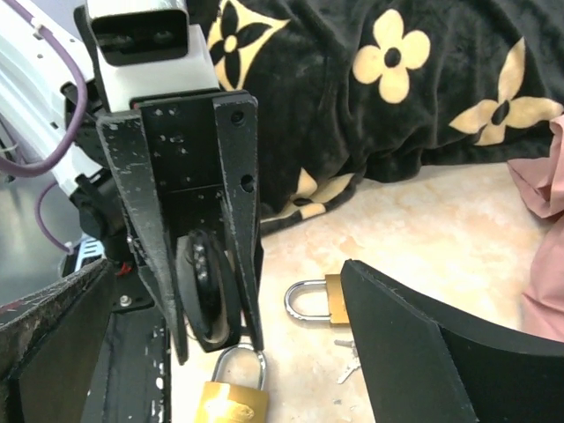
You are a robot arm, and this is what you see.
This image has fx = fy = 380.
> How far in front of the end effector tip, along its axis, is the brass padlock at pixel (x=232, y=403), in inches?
0.7
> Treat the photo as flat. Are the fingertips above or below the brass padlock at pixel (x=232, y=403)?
above
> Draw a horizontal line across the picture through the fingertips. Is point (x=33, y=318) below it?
yes
